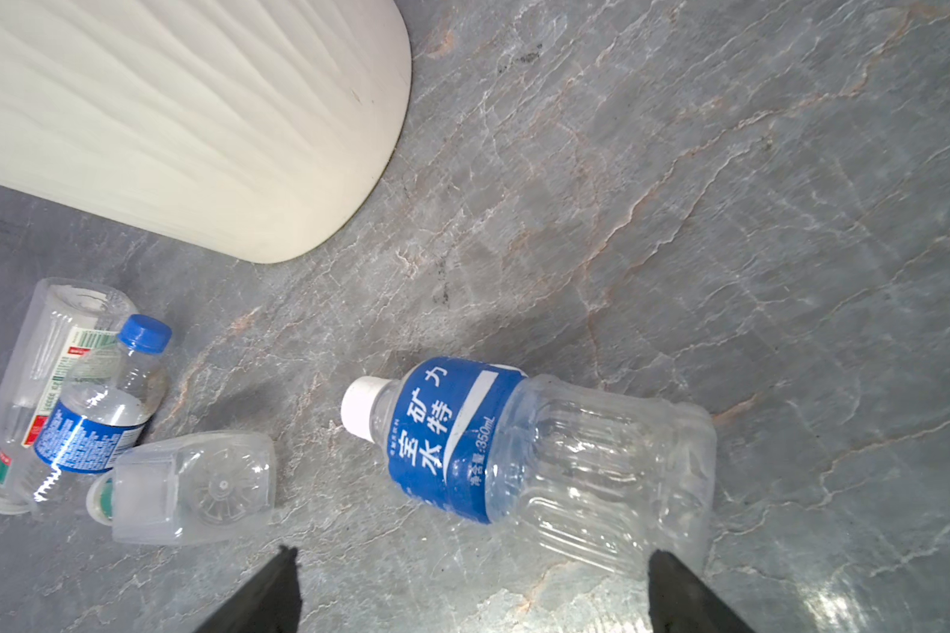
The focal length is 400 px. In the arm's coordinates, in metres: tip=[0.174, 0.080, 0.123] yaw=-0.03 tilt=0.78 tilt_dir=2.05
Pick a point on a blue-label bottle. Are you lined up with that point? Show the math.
Blue-label bottle: pixel (513, 452)
Where the gripper would land if lowered straight down: (571, 499)
Offset right in the picture: about -0.011 m
Offset up in the picture: about 0.023 m
Picture right, in the arm's axes = (cos(yaw), sin(yaw)) = (cos(-0.03), sin(-0.03)) = (1.000, -0.030)
Picture up, in the arm's axes = (-sin(yaw), cos(yaw)) = (0.030, 1.000)
Move = offset right * picture right + offset up * picture up = -0.011 * (1.000, -0.030) + 0.023 * (0.030, 1.000) = (-0.010, 0.023) m
Target = tip + move = (0.174, 0.080) + (-0.010, 0.023) = (0.164, 0.103) m
Distance to move = sqrt((-0.010)^2 + 0.023^2) = 0.025 m
Lined up (within 0.02 m)? 0.025 >= 0.02, so no
